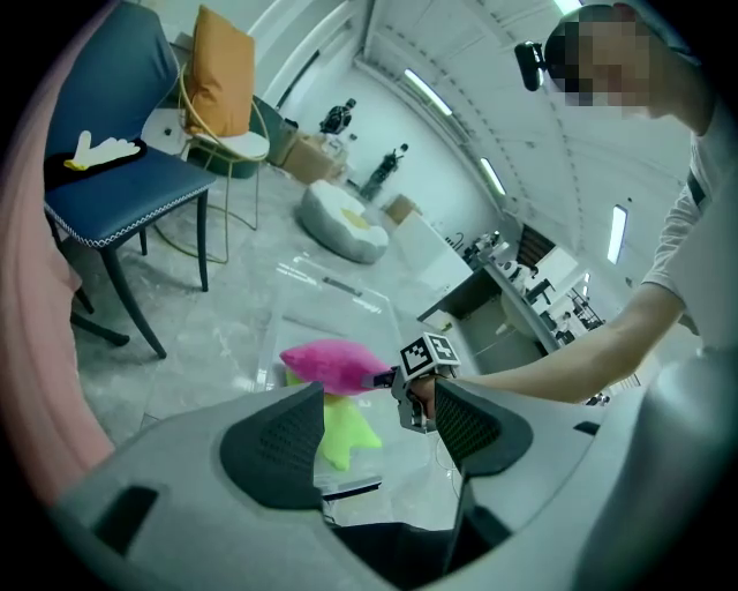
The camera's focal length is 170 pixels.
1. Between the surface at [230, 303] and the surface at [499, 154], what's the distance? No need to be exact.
Roughly 16 ft.
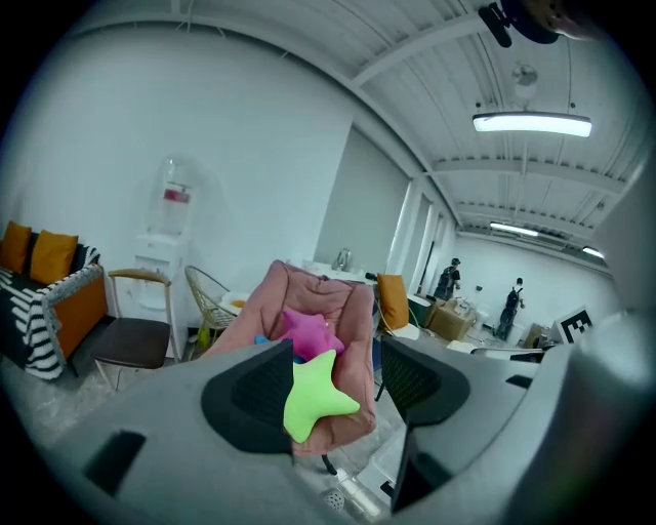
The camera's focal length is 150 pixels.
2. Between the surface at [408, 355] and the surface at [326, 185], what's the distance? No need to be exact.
Roughly 5 ft.
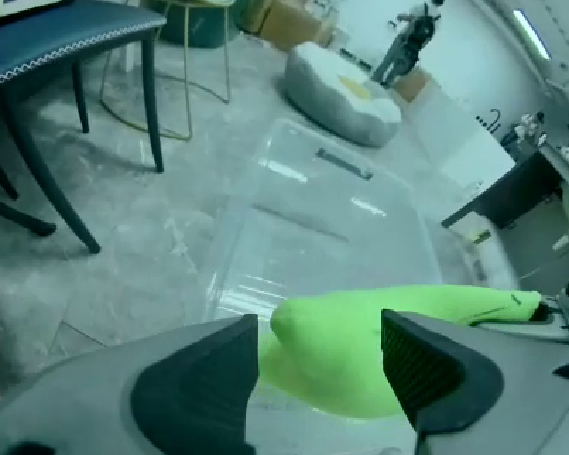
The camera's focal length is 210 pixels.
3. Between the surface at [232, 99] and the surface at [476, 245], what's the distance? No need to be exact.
Roughly 6 ft.
